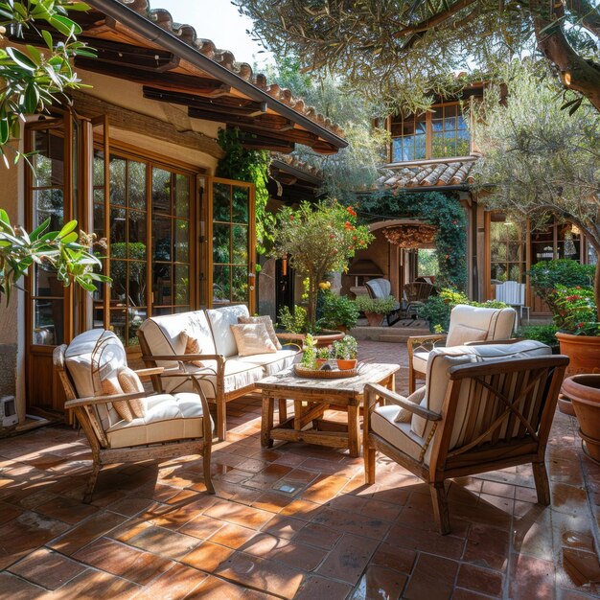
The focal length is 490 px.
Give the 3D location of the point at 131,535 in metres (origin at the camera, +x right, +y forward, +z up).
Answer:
(-0.78, 2.26, -1.09)

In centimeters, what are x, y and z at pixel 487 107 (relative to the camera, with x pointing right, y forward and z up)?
(248, 643, 254)

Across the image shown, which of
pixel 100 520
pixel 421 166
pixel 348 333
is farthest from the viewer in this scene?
pixel 421 166

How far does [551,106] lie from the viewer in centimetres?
522

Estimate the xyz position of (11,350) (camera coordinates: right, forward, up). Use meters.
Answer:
(-2.29, 3.87, -0.40)

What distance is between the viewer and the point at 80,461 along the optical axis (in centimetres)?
319

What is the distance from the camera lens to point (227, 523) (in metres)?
2.37

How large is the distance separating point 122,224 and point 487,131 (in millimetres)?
4987

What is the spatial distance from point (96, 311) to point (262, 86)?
262 centimetres

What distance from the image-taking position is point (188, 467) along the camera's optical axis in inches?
123

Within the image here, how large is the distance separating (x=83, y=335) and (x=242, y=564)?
169cm

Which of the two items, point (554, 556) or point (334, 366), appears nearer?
point (554, 556)

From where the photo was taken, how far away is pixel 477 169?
8.37 meters

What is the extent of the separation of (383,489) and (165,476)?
4.31ft

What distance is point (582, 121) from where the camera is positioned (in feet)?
16.2

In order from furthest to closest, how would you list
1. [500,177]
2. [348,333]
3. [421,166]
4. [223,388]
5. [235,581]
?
[421,166] → [348,333] → [500,177] → [223,388] → [235,581]

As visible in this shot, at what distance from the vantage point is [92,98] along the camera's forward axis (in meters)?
4.32

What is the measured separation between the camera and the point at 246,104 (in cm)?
481

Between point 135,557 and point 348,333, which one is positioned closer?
point 135,557

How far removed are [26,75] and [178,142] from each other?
405 centimetres

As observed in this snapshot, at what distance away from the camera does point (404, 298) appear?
1133cm

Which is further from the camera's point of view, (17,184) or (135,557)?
(17,184)

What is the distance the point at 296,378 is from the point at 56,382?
198 cm
